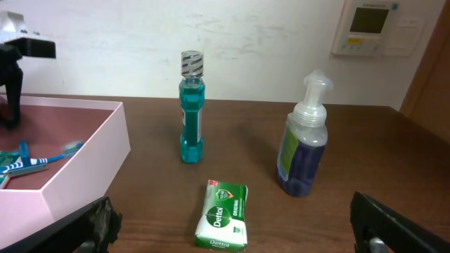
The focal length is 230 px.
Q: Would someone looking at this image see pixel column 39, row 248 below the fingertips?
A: Yes
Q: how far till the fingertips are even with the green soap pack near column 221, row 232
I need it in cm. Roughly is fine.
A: 10 cm
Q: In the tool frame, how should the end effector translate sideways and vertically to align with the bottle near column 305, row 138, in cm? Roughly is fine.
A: Right by 11 cm, down by 7 cm
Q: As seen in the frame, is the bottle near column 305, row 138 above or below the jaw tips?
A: Above
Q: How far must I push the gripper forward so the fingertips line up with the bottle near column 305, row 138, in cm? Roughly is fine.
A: 19 cm
